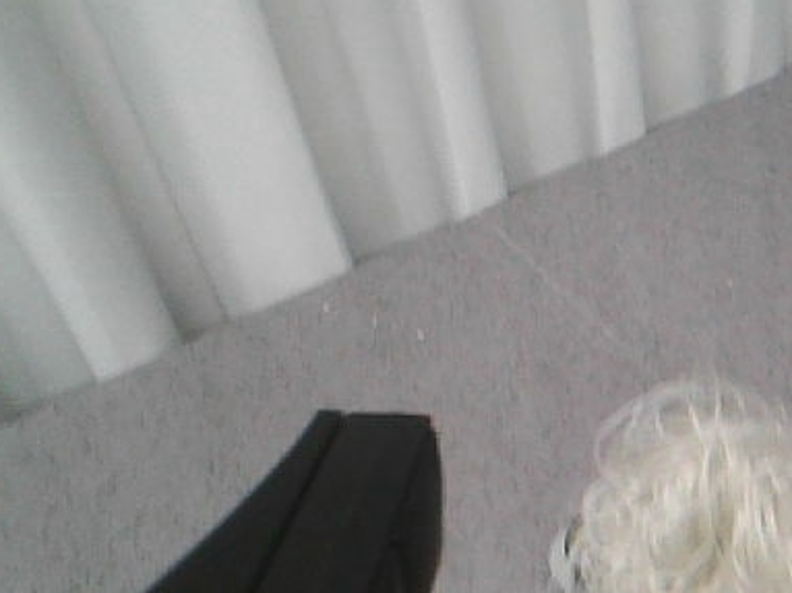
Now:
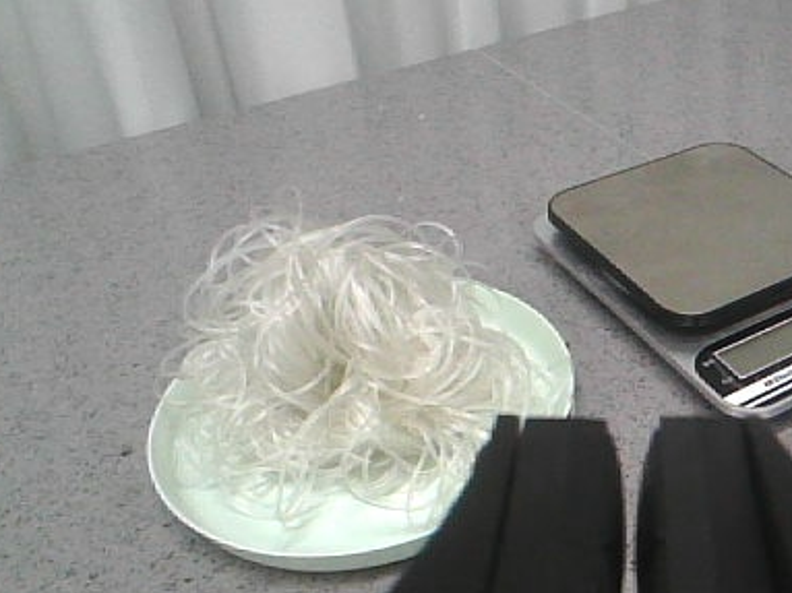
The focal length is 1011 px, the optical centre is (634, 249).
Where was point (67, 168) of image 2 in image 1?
[32, 437]
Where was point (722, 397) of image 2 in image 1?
out of view
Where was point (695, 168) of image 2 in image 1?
hidden
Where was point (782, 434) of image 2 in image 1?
out of view
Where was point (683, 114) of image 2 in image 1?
[714, 320]
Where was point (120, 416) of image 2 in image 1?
out of view
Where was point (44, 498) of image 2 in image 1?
out of view
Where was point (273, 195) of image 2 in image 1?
hidden
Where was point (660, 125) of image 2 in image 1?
[689, 339]
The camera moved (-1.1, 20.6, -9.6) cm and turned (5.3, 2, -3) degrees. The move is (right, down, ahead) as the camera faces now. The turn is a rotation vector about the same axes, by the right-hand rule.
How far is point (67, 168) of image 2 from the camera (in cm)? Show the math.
Match in image 1: (32, 437)
Lens distortion: small
With the camera's turn undone = (32, 437) rotated by (-5.3, -2, 3) degrees = (-42, 507)
Shift in y = 507 − 168 = 339 px
Pixels from centre = 507 − 249 = 258 px
Depth = (focal length × move down − pixels from centre × move ahead) ÷ shift = (1011 × 20.6 − 258 × (-9.6)) ÷ 339 = (20826.6 − (-2476.8)) ÷ 339 = 23303.4 ÷ 339 = 68.7 cm
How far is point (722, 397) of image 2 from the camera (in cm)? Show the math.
Match in image 1: out of view, so can't triangulate
Depth ≈ 44.5 cm
